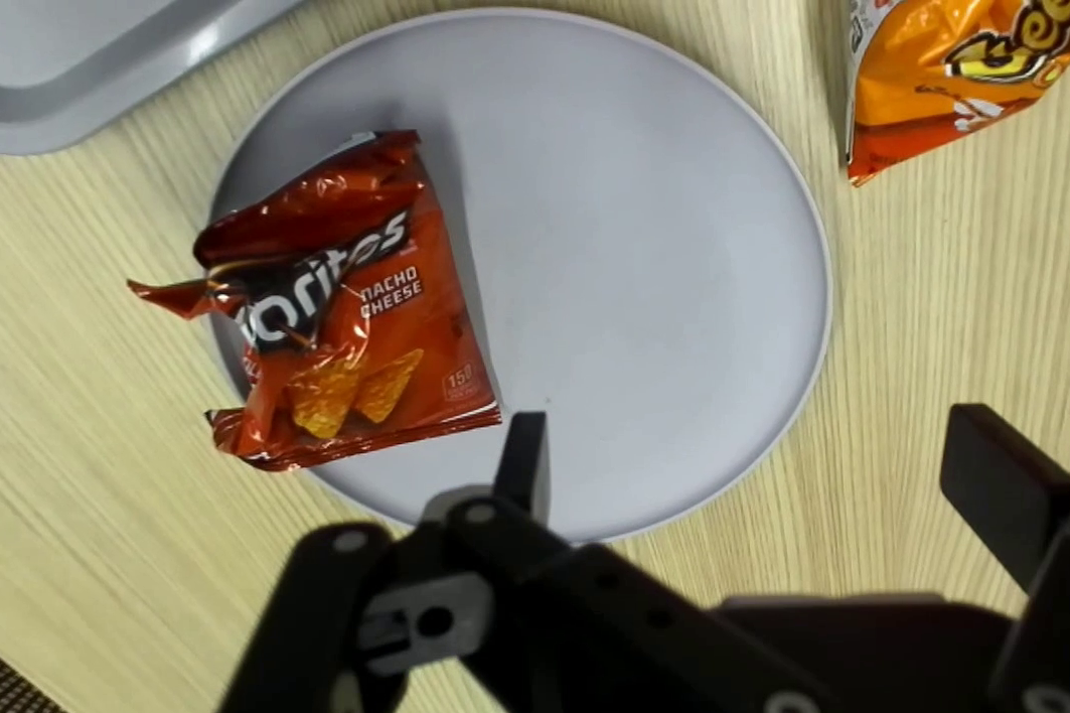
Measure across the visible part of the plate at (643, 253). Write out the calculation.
Real size ≈ 24.7 cm
Edges: (352, 43), (779, 435)
Size in the image = √((779 - 352)² + (435 - 43)²) = 580 px
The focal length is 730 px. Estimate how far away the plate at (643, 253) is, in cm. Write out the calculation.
Depth = focal length × real size / size in the image = 730 × 24.7 / 580 = 31.1 cm
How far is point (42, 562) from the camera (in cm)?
41.0
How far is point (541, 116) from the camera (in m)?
0.278
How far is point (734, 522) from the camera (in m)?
0.413
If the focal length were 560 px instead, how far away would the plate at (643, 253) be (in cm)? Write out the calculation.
Depth = focal length × real size / size in the image = 560 × 24.7 / 580 = 23.8 cm
